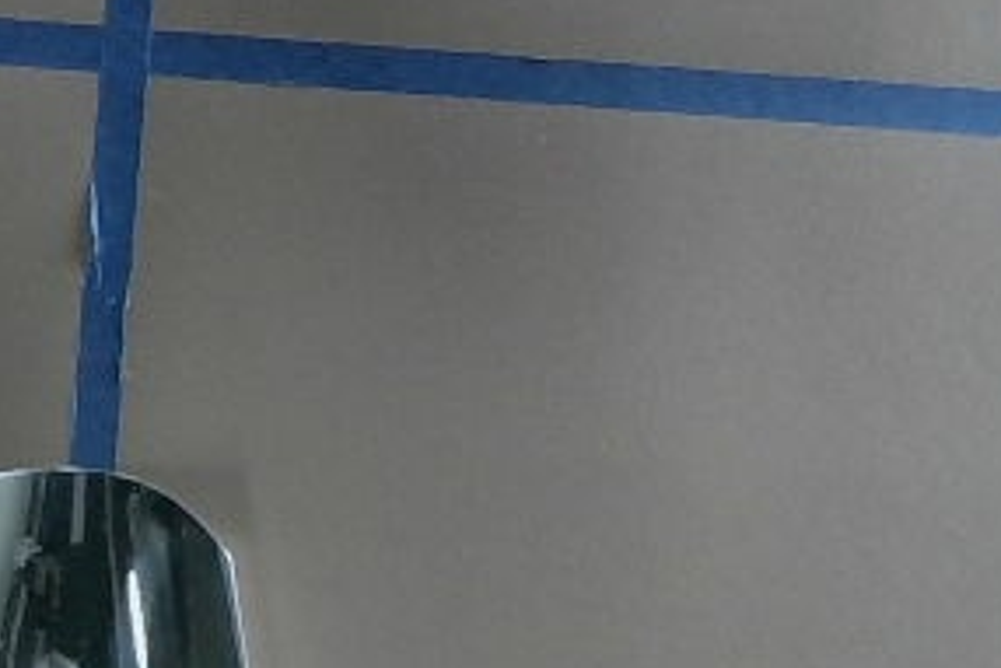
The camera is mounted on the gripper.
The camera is 0.347 m above the table.
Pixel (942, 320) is 0.000 m above the table.
